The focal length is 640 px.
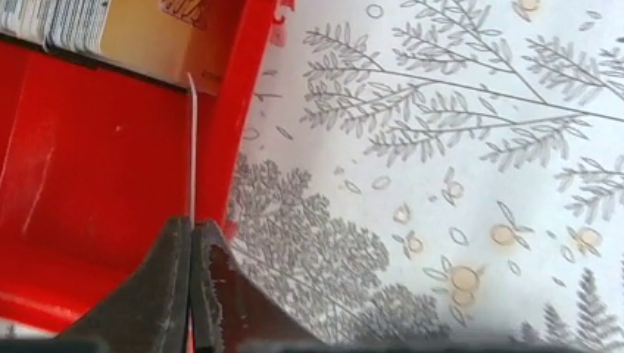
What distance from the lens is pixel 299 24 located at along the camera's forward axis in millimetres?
275

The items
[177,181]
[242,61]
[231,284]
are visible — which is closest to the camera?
[231,284]

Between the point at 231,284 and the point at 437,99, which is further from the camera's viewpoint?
the point at 437,99

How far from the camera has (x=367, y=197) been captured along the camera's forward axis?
28.0 centimetres

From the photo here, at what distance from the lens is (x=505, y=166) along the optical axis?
0.924 ft

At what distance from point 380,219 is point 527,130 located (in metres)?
0.07

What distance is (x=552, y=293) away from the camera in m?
0.28

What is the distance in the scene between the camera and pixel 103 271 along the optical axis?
27.0cm

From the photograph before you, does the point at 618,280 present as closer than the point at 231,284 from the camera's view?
No

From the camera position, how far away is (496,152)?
0.28 metres

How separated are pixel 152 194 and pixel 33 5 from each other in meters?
0.10

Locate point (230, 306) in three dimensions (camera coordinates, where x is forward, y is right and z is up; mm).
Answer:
(91, -12, -19)

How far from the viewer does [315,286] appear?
0.920 ft

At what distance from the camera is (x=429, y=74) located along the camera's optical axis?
0.28m

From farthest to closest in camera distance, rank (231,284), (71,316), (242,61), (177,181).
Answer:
(177,181), (71,316), (242,61), (231,284)

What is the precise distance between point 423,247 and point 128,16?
0.511 ft

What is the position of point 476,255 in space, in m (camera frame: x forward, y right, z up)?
(0.283, 0.066, -0.032)

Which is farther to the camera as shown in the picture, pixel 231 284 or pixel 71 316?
pixel 71 316

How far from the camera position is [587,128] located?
28.2 centimetres

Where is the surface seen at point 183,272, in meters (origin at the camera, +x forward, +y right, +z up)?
(0.105, -0.022, -0.016)

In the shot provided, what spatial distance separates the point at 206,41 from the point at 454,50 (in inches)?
4.14

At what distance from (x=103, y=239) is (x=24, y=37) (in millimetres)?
107

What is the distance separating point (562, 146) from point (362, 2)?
0.10 metres
